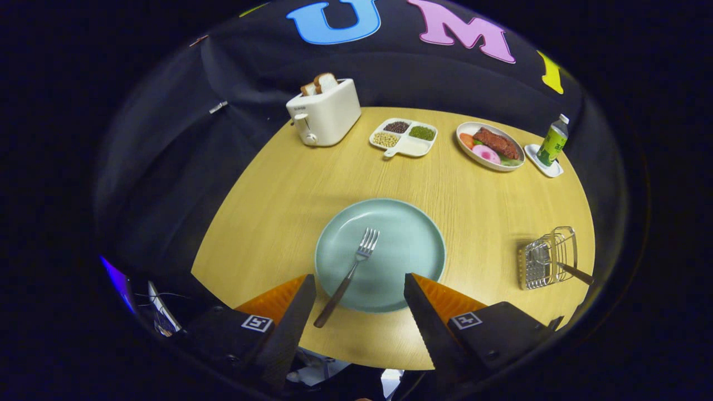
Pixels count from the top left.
Query: Tell me whether the fork at <352, 270> is closer to the camera than the wooden counter at <267, 212>. Answer yes or no.
Result: yes
Query: Which lies at the greater depth: the pale green plate at <411, 222> or the spot at pixel <426, 283>? Reply in plain English.
Result: I think the pale green plate at <411, 222>.
Query: What's the spatial distance between the pale green plate at <411, 222> and the wooden counter at <267, 212>? Reply in plain English.
Result: My estimate is 31.2 cm.
